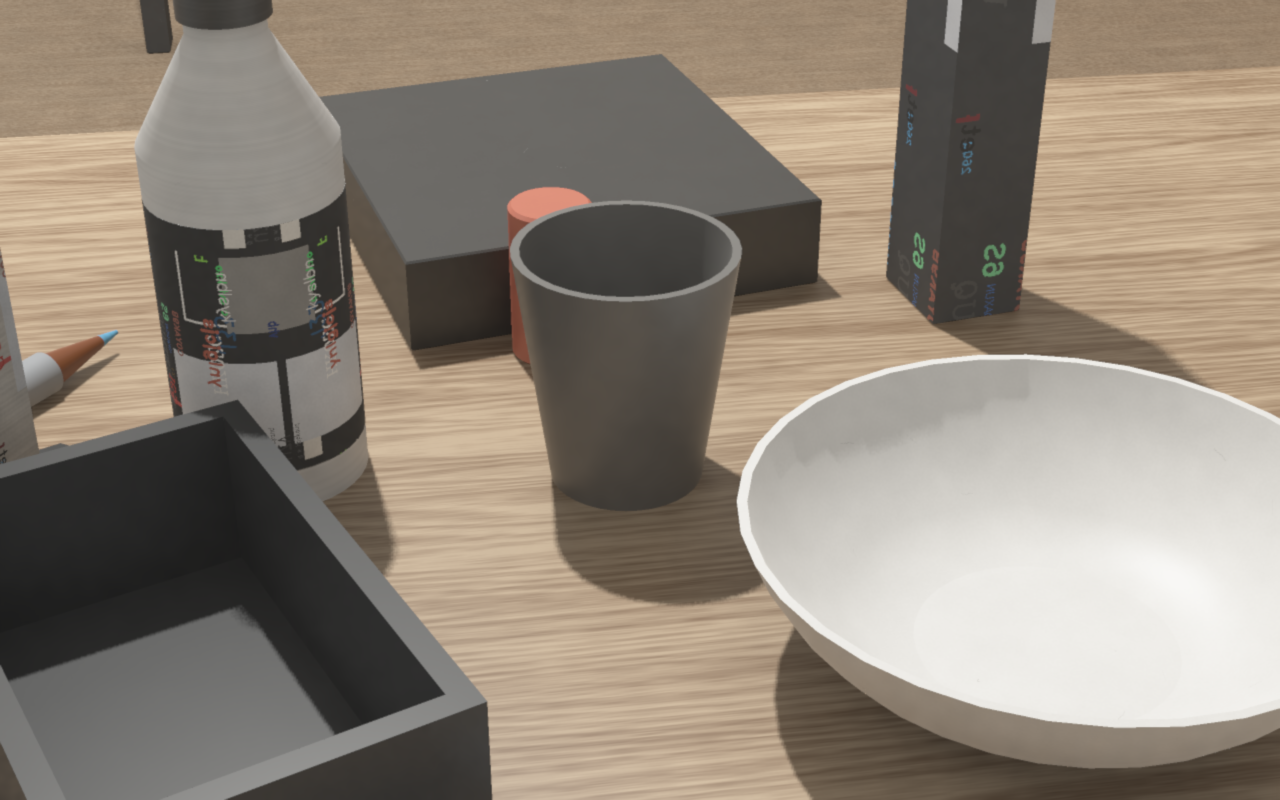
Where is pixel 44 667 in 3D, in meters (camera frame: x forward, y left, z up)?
(0.553, 0.178, -0.080)

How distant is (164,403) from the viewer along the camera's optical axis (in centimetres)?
69.3

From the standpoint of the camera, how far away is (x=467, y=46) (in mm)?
3674

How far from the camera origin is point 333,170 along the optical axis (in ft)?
1.940

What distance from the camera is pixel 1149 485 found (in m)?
0.604

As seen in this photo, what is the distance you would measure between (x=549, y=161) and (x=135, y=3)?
335.4 cm

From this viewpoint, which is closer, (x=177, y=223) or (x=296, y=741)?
(x=296, y=741)

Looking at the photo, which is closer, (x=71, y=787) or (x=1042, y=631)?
(x=71, y=787)

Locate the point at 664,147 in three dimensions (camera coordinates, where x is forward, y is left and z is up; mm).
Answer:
(807, -11, 110)

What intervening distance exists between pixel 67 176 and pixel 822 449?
1.479 ft

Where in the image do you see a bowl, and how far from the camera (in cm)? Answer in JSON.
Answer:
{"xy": [1033, 554], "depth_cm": 60.1}

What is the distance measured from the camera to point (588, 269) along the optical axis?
64.7cm

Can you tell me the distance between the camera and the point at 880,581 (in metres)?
0.583

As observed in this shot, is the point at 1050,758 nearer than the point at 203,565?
Yes

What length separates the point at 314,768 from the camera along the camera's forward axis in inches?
17.20

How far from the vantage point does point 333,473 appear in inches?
24.98

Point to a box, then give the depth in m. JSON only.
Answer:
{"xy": [544, 134], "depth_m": 0.819}

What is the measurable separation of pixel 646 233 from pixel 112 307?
24.9cm

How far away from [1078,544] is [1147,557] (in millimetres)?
22
